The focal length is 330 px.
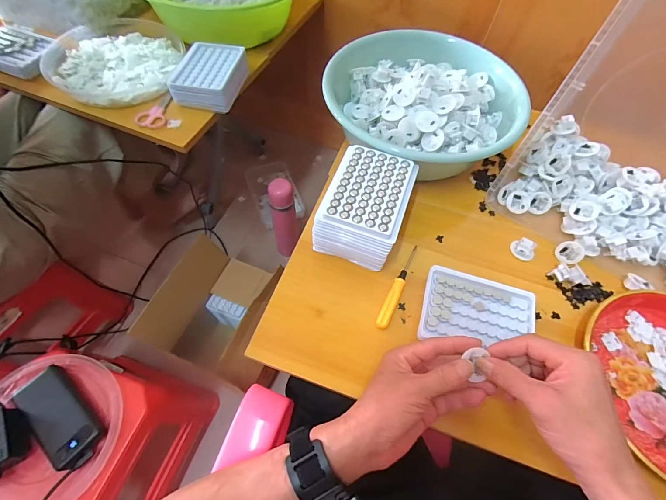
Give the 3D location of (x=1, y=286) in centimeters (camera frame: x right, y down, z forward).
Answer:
(-52.1, 5.7, 52.1)

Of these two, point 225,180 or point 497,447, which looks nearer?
point 497,447

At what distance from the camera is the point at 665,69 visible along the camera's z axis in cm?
46.5

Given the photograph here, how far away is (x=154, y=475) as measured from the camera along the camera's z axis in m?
0.585

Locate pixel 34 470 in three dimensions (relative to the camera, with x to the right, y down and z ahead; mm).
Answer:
(-428, 316, 474)

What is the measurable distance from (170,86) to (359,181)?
0.358 meters

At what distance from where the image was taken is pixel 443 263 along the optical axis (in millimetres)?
463

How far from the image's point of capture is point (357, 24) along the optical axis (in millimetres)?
772

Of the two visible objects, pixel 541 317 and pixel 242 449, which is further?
pixel 541 317

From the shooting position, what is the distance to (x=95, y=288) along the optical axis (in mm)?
726

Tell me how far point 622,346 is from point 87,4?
3.072 ft

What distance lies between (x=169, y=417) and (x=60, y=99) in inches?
22.47

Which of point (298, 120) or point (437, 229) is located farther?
point (298, 120)

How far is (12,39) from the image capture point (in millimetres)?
532

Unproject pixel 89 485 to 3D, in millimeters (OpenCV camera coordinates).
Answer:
(-346, 334, 470)

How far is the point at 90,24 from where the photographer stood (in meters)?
0.575

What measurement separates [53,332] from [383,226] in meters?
0.793

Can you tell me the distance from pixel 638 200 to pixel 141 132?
74.0 centimetres

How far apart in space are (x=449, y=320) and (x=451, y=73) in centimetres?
36.6

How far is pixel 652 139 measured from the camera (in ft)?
1.654

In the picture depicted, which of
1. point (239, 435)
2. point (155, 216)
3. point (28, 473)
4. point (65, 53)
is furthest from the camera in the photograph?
point (155, 216)

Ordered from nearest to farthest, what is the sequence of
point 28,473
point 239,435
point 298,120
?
point 239,435 < point 28,473 < point 298,120

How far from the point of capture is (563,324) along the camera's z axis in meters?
0.416
